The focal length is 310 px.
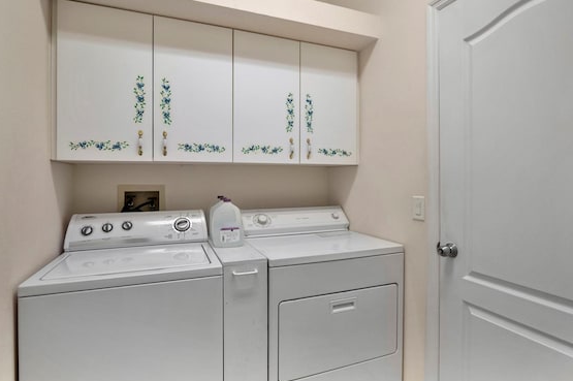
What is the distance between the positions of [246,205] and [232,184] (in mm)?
175

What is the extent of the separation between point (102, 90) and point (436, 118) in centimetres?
159

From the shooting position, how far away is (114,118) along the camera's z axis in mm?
1505

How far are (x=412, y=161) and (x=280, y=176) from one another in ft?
3.15

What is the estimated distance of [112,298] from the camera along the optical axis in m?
1.16

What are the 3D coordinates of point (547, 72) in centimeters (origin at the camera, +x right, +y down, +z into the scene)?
(87, -39, 99)

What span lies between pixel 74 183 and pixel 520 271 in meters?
2.19

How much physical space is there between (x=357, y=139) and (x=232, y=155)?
841mm

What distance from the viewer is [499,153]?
115 cm

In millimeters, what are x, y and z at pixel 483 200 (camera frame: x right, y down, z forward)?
(794, 41, 1215)

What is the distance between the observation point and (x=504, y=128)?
3.70ft

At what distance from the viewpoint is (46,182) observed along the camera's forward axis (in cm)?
137

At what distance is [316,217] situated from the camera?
2098 millimetres

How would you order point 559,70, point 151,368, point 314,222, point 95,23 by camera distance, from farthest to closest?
point 314,222 → point 95,23 → point 151,368 → point 559,70

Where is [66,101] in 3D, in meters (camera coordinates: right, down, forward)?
(-1.02, -0.41, 1.43)

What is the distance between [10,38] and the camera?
104cm

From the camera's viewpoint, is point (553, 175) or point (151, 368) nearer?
point (553, 175)

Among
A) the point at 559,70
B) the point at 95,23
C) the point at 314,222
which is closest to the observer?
the point at 559,70

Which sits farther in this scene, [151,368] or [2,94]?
[151,368]

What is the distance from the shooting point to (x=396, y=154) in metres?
1.67

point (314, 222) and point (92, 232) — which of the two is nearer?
point (92, 232)

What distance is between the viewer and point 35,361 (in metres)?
1.09

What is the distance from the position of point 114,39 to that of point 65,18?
0.68 ft
